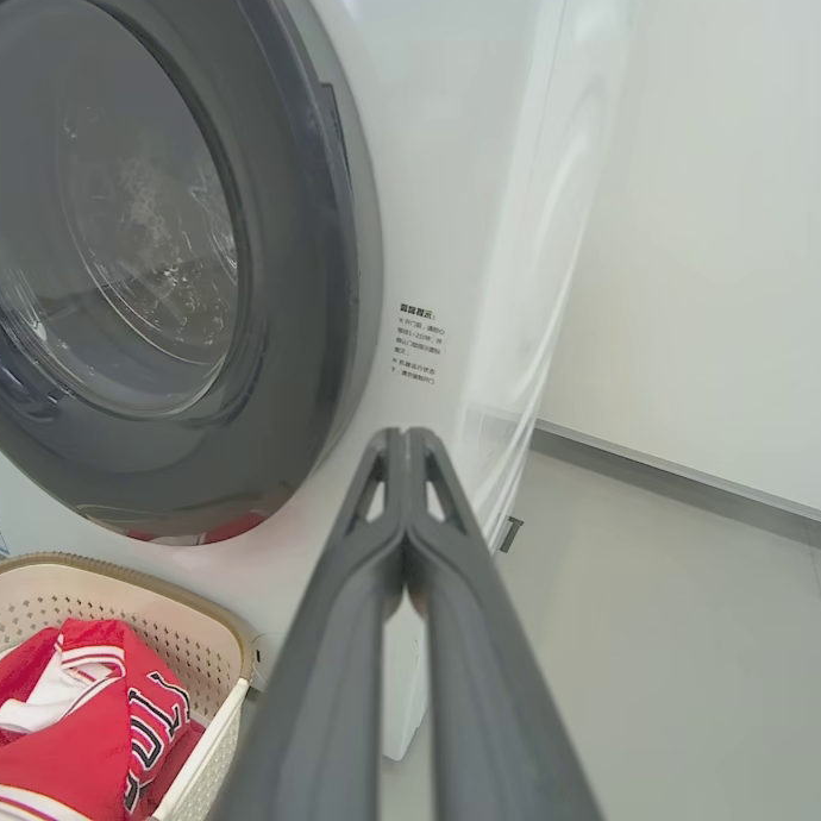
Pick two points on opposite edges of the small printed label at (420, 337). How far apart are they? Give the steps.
Actual size ≈ 4.4 cm
Opposite edges: (413, 380), (425, 308)
Size in the image = sqrt((425 - 413)^2 + (380 - 308)^2) = 73 px
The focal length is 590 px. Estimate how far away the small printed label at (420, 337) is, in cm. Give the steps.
Depth = focal length * actual size / size in the image = 590 * 4.4 / 73 = 35.6 cm
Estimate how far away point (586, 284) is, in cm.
86.4
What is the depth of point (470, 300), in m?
0.322
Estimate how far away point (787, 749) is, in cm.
61.3
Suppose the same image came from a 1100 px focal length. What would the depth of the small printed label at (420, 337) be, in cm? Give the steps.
Depth = focal length * actual size / size in the image = 1100 * 4.4 / 73 = 66.3 cm
